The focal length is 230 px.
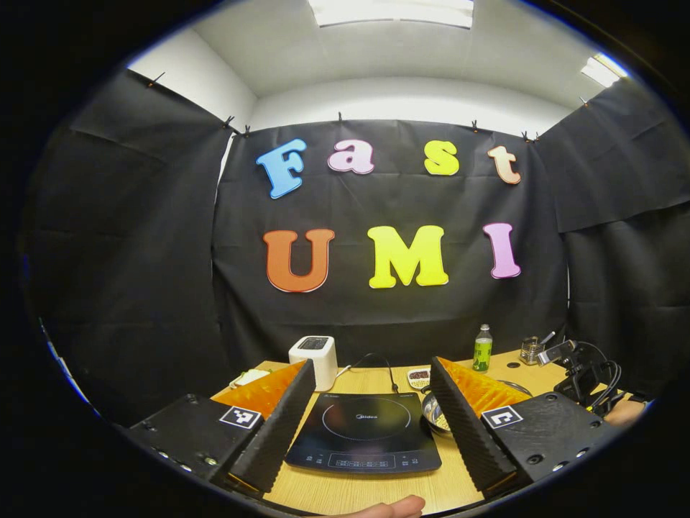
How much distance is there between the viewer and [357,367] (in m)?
0.937

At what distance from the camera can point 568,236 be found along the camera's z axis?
32.84 inches

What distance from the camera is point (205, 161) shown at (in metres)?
1.006

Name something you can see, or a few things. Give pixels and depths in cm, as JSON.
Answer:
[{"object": "cooktop", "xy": [362, 432], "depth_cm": 35.6}]

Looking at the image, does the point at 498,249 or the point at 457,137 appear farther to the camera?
the point at 457,137

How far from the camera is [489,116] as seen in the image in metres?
1.151

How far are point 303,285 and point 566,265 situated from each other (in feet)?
4.773

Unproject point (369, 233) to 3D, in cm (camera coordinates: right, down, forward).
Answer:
(11.2, -13.3, 104.3)

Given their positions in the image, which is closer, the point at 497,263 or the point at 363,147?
the point at 497,263

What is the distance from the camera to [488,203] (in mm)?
1019

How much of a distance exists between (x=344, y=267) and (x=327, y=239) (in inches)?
6.49

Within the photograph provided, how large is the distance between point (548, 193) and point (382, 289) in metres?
1.249

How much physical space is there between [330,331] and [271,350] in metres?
0.322

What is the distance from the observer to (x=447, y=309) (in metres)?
0.944

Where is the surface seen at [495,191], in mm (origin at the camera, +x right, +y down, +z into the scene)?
(815, -434, 1021)

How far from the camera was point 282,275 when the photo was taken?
104.2 cm

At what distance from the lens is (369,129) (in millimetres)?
1142
